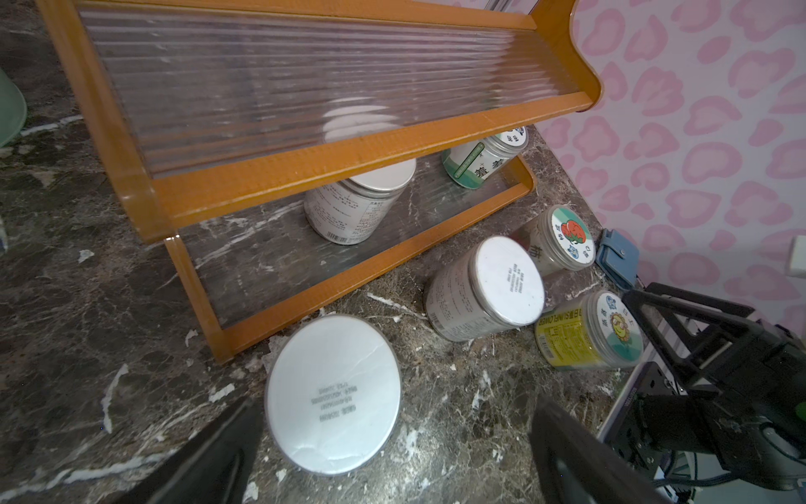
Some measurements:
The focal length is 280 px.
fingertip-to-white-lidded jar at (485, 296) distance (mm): 178
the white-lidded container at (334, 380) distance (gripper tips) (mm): 91
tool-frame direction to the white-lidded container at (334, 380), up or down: down
